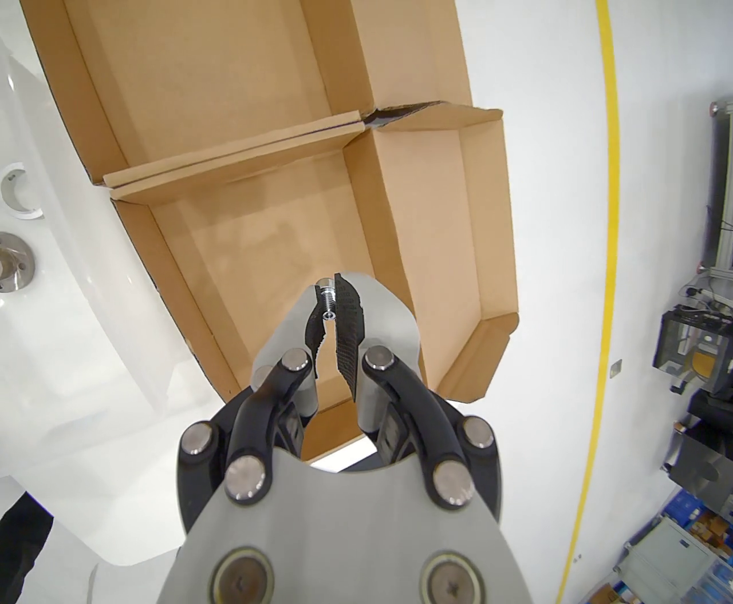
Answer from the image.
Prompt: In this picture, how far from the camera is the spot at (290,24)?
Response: 25.1 cm.

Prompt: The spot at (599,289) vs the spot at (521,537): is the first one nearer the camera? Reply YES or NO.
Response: YES.

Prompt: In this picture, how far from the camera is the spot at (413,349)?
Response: 10.0 cm.

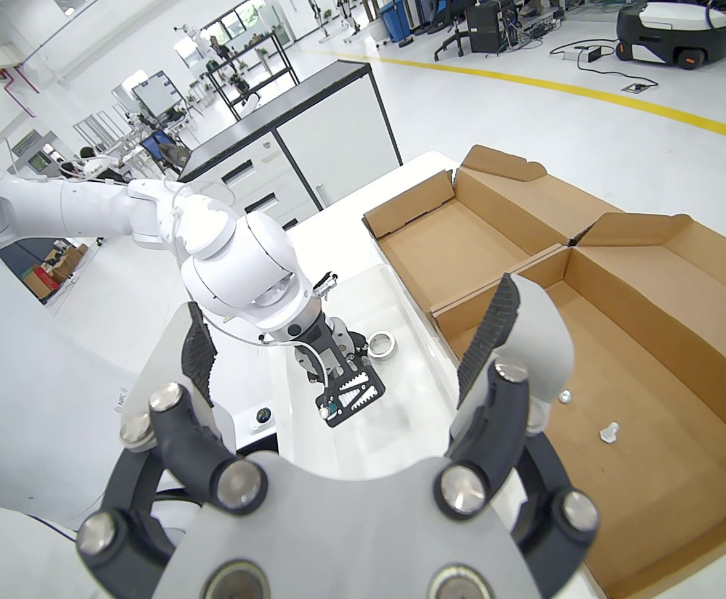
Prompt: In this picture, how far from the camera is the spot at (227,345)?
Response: 166.2 cm.

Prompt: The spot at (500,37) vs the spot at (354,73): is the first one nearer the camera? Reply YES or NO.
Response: NO.

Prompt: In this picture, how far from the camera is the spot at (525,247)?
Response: 49.8 cm.

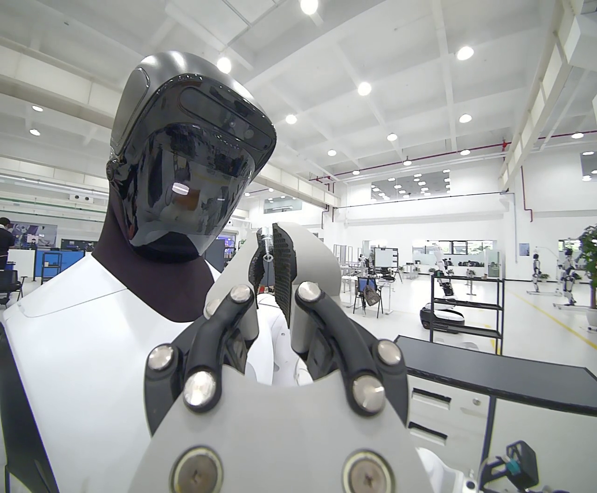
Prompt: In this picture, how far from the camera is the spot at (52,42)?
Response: 301.6 cm.

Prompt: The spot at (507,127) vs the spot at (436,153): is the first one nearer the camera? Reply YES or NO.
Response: YES.

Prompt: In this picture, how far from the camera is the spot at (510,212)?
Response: 547.4 cm.

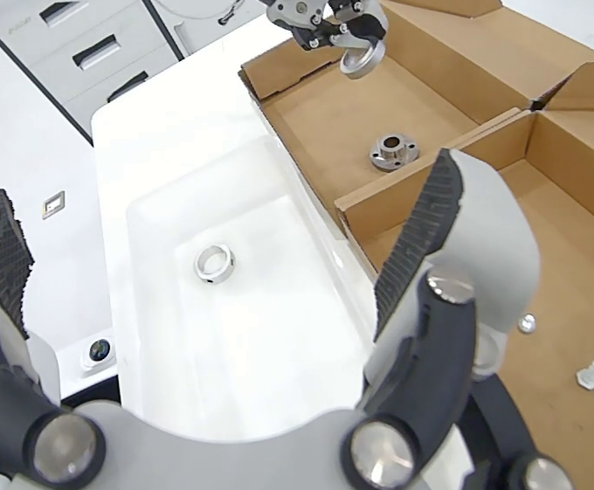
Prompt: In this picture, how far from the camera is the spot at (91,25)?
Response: 90.3 cm.

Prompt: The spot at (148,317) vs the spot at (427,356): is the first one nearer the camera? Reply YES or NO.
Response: NO.

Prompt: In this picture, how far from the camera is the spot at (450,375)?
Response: 7.6 cm.

